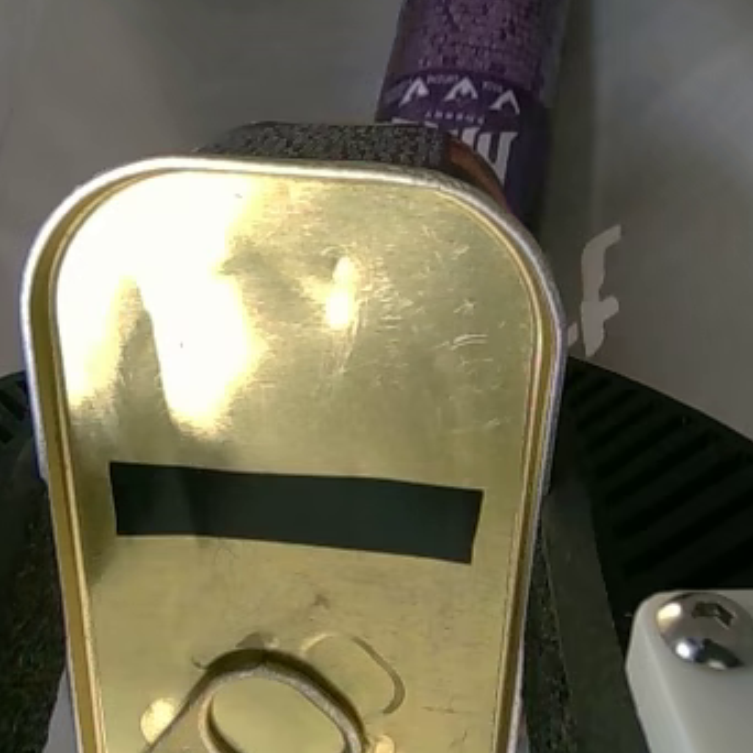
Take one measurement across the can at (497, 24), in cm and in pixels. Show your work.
Actual span ≈ 4.9 cm
Endpoints: (402, 9), (563, 36)
Apparent span = √((563 − 402)² + (36 − 9)²) = 163 px
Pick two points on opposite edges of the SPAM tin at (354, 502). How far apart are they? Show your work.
Actual span ≈ 5.3 cm
Endpoints: (51, 502), (540, 502)
Apparent span = 540 − 51 = 489 px
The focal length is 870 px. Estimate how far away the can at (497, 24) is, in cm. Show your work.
Distance from the camera = focal length × actual span / apparent span = 870 × 4.9 / 163 = 26.2 cm
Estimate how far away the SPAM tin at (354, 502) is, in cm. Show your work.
Distance from the camera = focal length × actual span / apparent span = 870 × 5.3 / 489 = 9.4 cm
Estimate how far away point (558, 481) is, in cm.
9.2
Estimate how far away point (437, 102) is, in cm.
24.1
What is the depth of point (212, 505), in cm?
9.5
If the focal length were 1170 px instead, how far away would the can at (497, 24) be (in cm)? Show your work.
Distance from the camera = focal length × actual span / apparent span = 1170 × 4.9 / 163 = 35.2 cm
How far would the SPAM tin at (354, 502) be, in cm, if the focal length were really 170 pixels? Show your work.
Distance from the camera = focal length × actual span / apparent span = 170 × 5.3 / 489 = 1.8 cm
